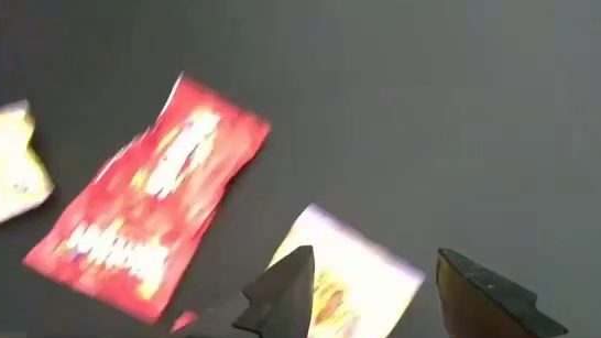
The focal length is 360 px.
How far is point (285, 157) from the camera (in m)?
0.23
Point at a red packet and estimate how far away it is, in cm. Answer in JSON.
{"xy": [117, 248], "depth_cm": 20.6}
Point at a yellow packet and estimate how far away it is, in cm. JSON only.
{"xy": [21, 185], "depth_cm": 20.9}
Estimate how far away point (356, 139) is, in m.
0.23
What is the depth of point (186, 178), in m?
0.22
